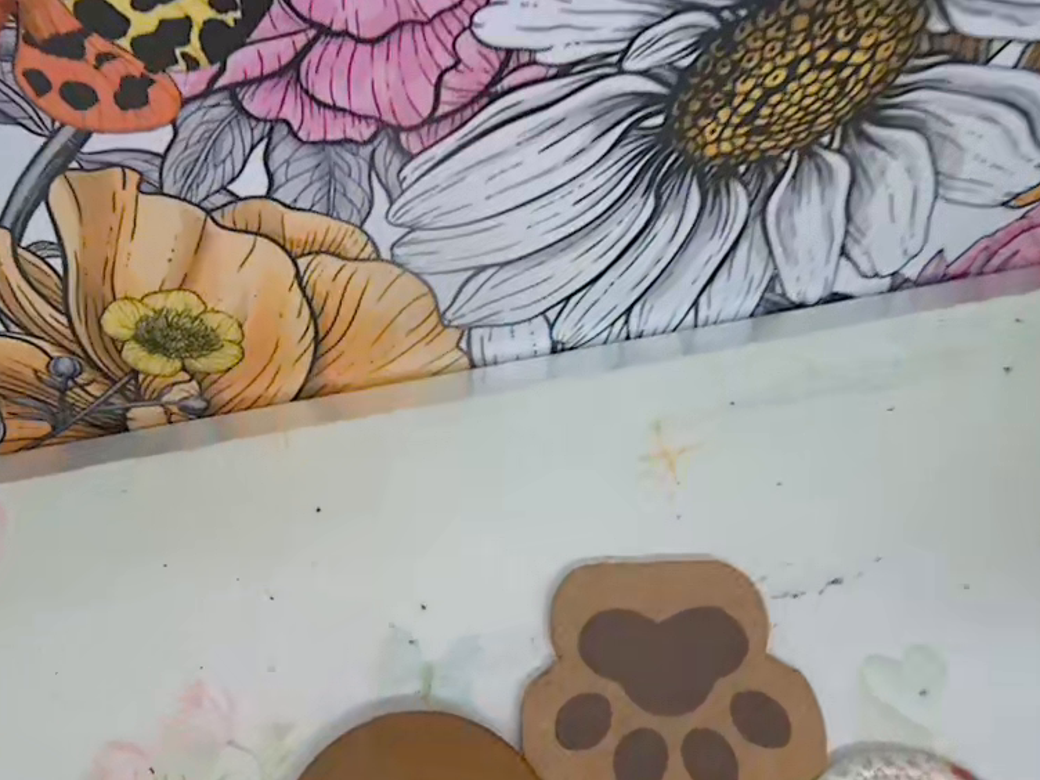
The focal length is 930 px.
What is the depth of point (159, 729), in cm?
38.5
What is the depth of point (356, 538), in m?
0.425
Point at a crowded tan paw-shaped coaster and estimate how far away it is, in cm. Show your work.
Location: (671, 719)
Edges: (522, 724), (820, 715)
Apparent size = √((820 − 522)² + (724 − 715)²) = 298 px
True size ≈ 11.9 cm
Distance from the camera = focal length × true size ÷ apparent size = 930 × 11.9 ÷ 298 = 37.1 cm
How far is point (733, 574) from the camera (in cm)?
40.2
